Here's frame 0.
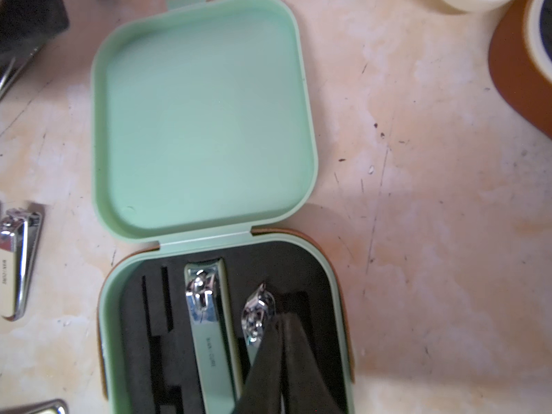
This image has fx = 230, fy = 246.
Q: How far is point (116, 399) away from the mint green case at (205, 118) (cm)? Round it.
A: About 14 centimetres.
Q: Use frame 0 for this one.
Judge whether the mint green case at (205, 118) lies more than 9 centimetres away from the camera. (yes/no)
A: Yes.
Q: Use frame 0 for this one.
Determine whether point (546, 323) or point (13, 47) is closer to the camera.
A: Point (13, 47).
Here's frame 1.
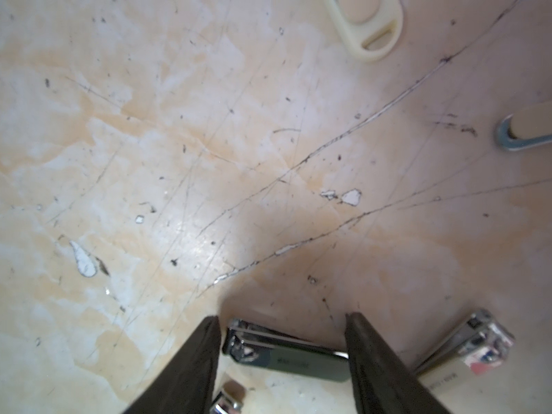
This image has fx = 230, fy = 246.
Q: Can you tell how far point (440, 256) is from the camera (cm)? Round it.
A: About 9 centimetres.
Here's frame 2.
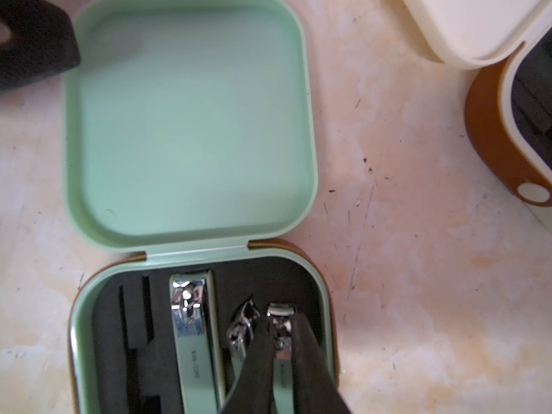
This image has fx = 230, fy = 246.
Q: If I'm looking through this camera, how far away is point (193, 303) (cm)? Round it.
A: About 10 centimetres.
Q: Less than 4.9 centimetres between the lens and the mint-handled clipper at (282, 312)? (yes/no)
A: No.
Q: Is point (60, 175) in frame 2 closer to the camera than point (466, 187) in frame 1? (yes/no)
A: No.
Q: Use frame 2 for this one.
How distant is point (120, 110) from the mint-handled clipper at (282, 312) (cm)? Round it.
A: About 12 centimetres.
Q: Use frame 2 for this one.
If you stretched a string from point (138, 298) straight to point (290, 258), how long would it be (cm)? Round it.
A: About 7 centimetres.
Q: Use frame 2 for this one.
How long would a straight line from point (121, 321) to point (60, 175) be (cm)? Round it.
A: About 7 centimetres.
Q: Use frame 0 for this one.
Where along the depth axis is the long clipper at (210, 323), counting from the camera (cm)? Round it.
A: About 11 centimetres.
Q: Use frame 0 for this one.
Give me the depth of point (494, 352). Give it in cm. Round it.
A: About 11 centimetres.
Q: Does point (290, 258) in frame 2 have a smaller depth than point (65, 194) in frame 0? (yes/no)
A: Yes.
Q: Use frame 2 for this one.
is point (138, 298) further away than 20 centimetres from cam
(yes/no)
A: No.
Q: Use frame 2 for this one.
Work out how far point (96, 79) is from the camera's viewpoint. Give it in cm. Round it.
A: About 11 centimetres.
